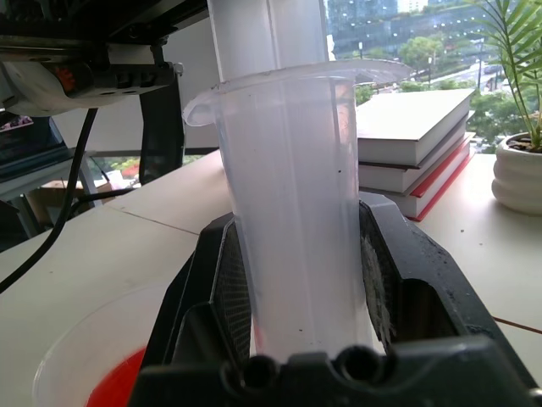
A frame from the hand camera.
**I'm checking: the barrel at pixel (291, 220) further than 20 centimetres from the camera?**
No

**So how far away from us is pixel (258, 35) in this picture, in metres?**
0.076 metres

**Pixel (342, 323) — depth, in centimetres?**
9.1 centimetres

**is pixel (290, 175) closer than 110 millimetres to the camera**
Yes

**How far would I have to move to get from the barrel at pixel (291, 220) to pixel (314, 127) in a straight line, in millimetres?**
23 millimetres

